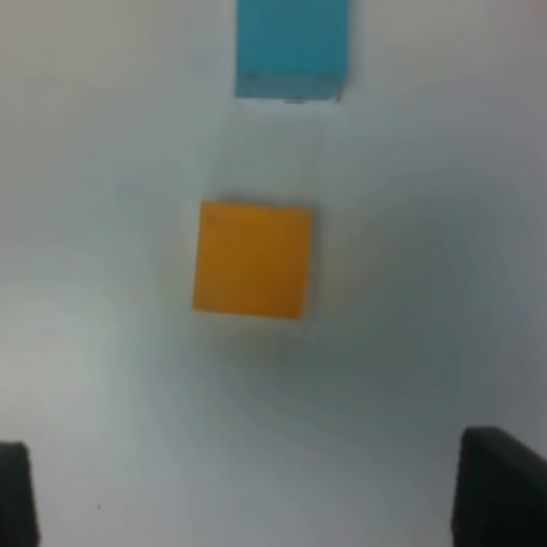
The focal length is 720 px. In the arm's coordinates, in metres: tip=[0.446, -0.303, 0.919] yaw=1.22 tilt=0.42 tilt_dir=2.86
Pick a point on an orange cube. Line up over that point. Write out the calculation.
Orange cube: pixel (252, 263)
Where the gripper would land: (232, 377)
Error right in the picture: about 0.007 m
Error up in the picture: about 0.044 m
Picture right, in the arm's axes = (cos(yaw), sin(yaw)) = (cos(1.22), sin(1.22)) = (0.344, 0.939)
Picture up, in the arm's axes = (-sin(yaw), cos(yaw)) = (-0.939, 0.344)
Move = error right * picture right + error up * picture up = 0.007 * (0.344, 0.939) + 0.044 * (-0.939, 0.344) = (-0.039, 0.022) m
New position = tip + move = (0.446, -0.303) + (-0.039, 0.022) = (0.407, -0.281) m
Length of the move = sqrt((-0.039)^2 + 0.022^2) = 0.045 m
Lined up before the move (within 0.02 m)? 0.045 >= 0.02, so no
